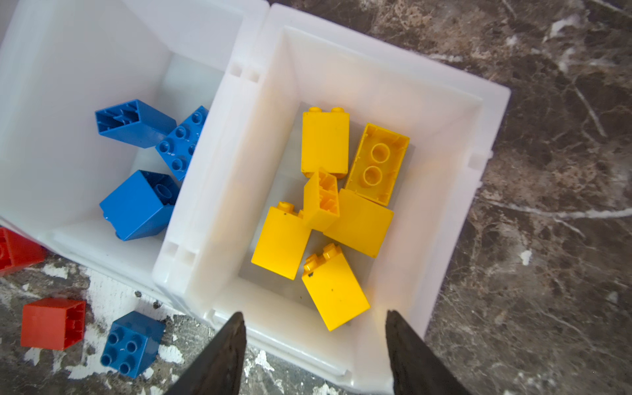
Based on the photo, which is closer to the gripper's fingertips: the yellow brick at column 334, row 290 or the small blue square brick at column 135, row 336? The yellow brick
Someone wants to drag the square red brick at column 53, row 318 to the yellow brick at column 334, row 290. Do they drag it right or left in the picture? Right
